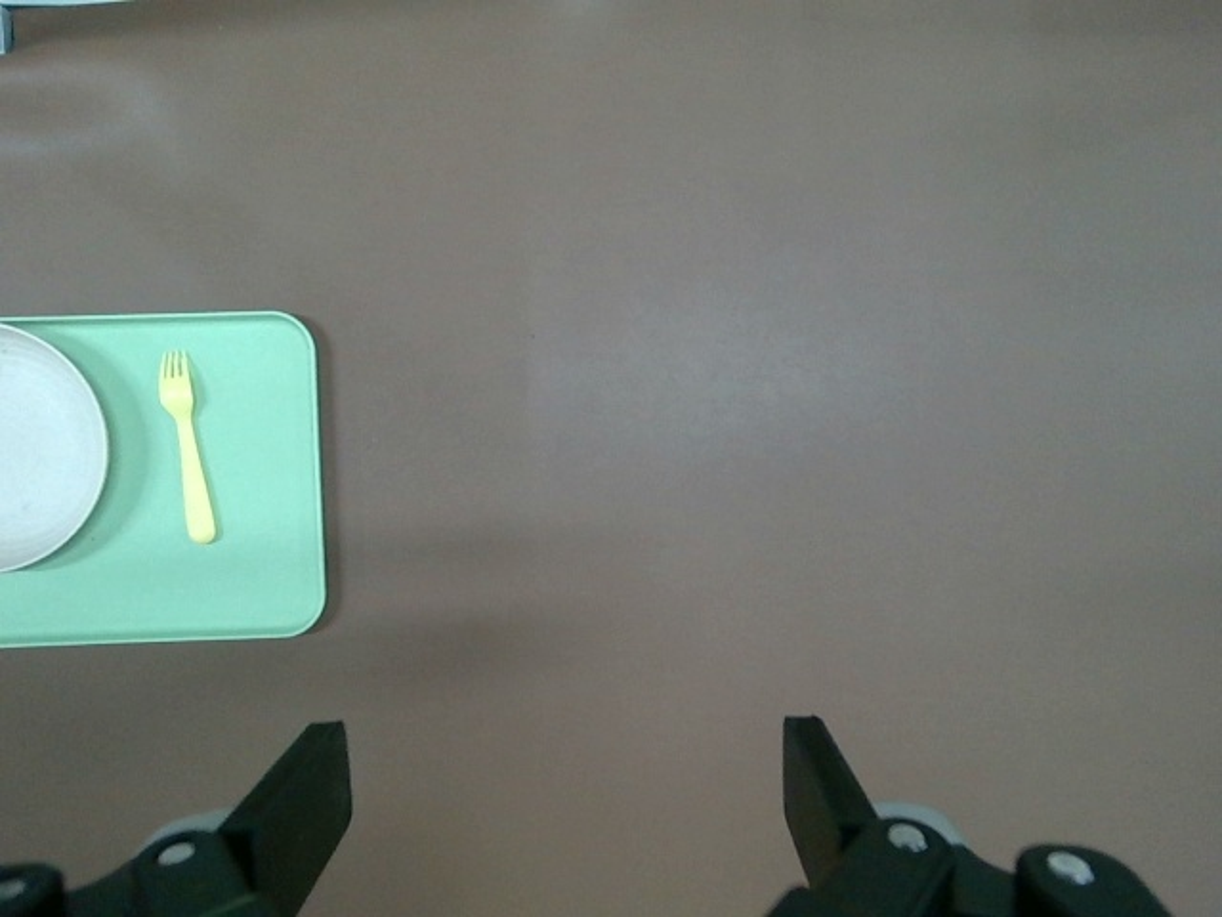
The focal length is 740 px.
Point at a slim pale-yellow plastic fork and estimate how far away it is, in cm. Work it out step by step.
Position in the image: (176, 392)
Edges: (169, 352), (201, 544)
Apparent size = √((201 − 169)² + (544 − 352)²) = 195 px
Physical size ≈ 16.0 cm
Distance = focal length × physical size / apparent size = 740 × 16.0 / 195 = 60.7 cm
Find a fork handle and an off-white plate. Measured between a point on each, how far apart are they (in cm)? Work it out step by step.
Fork handle: pixel (201, 524), depth ≈ 60.6 cm
Off-white plate: pixel (52, 425), depth ≈ 59.8 cm
Gap across the image ≈ 14.4 cm
Depth gap = 60.6 − 59.8 = 0.8 cm
Distance = √(gap across the image² + depth gap²) = √(14.4² + 0.8²) = 14.4 cm
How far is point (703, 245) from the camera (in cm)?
61.3
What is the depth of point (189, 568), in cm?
60.9
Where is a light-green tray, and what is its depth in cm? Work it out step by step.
Position in the image: (128, 581)
Edges: (156, 316), (163, 641)
Apparent size = √((163 − 156)² + (641 − 316)²) = 325 px
Physical size ≈ 26.9 cm
Distance = focal length × physical size / apparent size = 740 × 26.9 / 325 = 61.2 cm
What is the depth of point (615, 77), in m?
0.606
